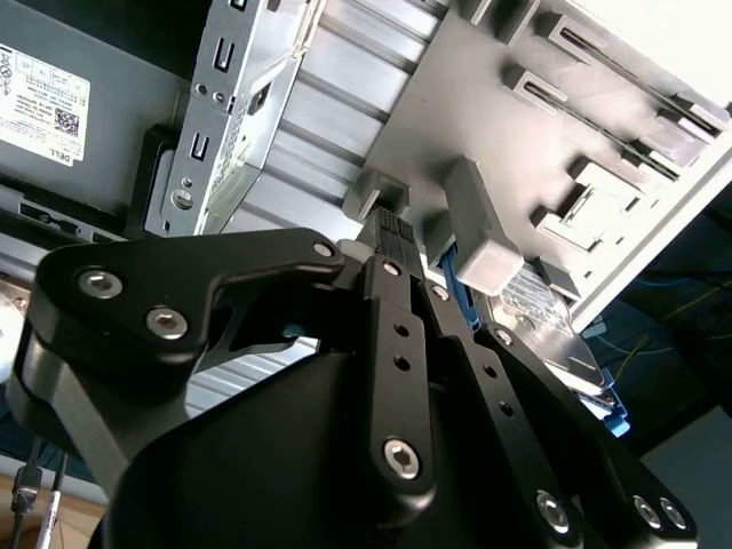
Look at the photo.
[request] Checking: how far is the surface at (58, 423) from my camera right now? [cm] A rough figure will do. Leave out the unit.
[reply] 8
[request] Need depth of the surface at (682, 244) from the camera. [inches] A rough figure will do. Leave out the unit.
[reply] 51
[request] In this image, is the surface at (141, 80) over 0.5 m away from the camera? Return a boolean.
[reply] false
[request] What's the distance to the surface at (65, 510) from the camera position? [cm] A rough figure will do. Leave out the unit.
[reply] 98
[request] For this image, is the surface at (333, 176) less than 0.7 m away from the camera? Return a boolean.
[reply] true
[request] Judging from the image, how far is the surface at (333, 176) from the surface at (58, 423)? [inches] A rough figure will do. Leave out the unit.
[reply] 12
